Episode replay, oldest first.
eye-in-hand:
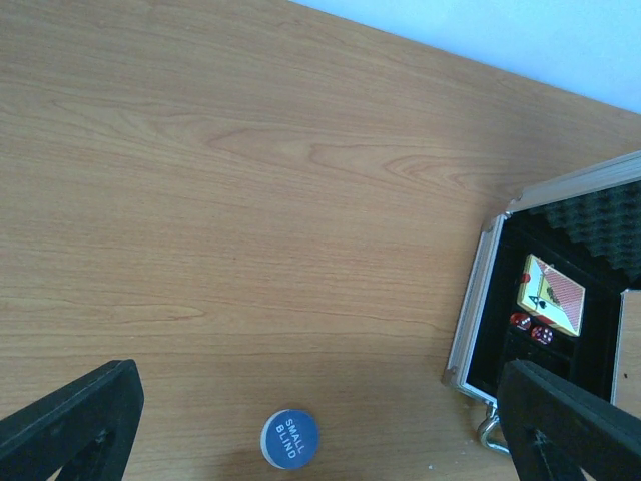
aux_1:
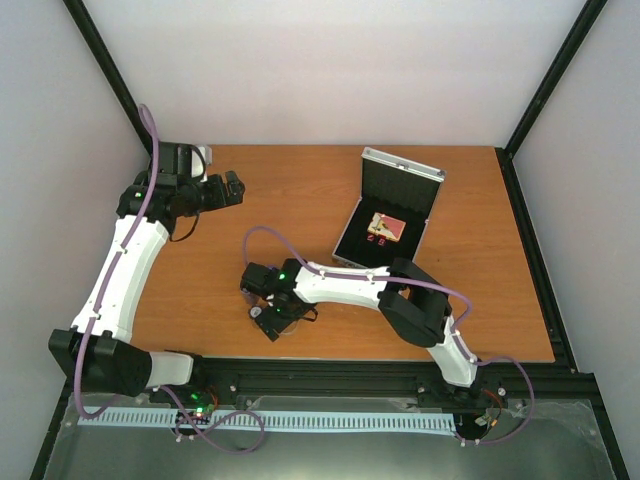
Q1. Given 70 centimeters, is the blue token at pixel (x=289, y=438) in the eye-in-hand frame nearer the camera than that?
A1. yes

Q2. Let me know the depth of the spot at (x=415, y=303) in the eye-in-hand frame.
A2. approx. 42.1 centimeters

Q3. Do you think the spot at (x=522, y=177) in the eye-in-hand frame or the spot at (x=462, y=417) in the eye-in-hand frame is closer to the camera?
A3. the spot at (x=462, y=417) in the eye-in-hand frame

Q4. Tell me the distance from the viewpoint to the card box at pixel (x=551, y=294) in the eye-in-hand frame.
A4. approx. 46.1 centimeters

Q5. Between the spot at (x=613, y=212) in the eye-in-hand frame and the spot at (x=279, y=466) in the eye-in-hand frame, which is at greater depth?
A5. the spot at (x=613, y=212) in the eye-in-hand frame

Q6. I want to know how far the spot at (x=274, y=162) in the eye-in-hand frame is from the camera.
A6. approx. 40.5 centimeters

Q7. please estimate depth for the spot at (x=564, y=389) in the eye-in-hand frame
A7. approx. 7.4 centimeters

